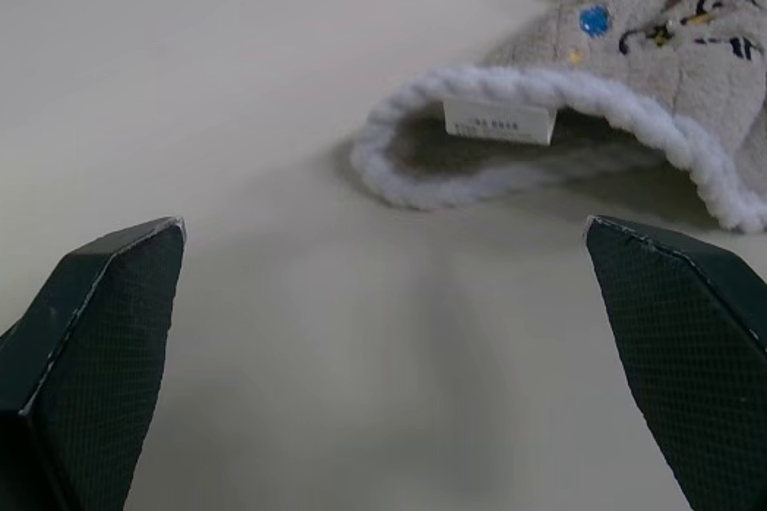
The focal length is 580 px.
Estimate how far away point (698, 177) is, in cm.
13.9
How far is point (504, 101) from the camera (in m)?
0.144
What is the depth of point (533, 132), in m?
0.147
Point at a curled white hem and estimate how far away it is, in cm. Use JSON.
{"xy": [611, 98], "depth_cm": 13.3}
